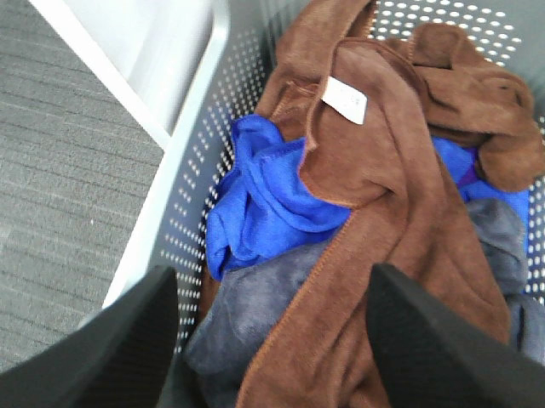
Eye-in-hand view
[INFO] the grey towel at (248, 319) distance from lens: 289 mm
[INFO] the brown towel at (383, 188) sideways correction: right by 78 mm
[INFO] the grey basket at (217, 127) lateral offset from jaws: left by 37 mm
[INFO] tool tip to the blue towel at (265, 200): 203 mm
